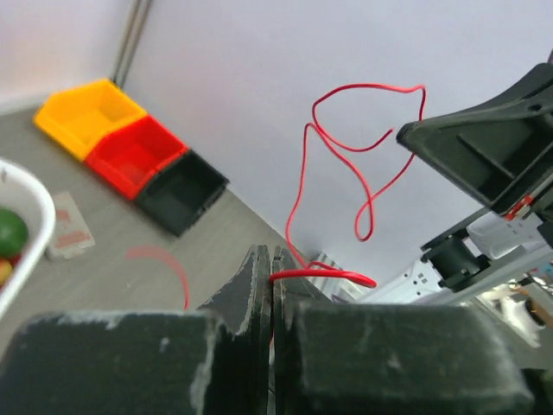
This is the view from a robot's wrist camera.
distance from camera to the surface at (x=360, y=51) (centimeters): 66.5
distance from camera to the surface at (x=327, y=152) (centimeters): 79.2
distance from camera to the surface at (x=359, y=226) (centimeters): 85.5
distance from camera to the surface at (x=357, y=222) (centimeters): 84.8
distance from camera to the surface at (x=467, y=103) (centimeters): 64.0
distance from camera to the surface at (x=220, y=134) (centimeters): 87.7
measured depth of the surface at (x=413, y=139) (centimeters): 21.1
